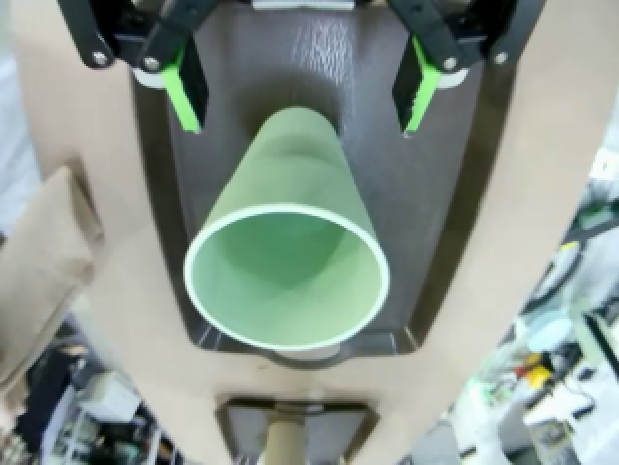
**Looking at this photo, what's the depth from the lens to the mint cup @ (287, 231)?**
0.235 meters

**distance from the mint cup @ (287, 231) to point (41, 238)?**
0.219 meters

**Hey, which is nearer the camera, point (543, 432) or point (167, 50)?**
Point (167, 50)

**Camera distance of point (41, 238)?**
0.245 meters

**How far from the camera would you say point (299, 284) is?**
0.200 meters

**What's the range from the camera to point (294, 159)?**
0.156 meters

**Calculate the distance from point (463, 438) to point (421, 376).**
0.443 meters

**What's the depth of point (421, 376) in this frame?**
0.498 meters

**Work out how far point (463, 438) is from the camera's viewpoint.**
0.720 meters

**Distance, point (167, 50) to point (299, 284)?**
0.147 meters

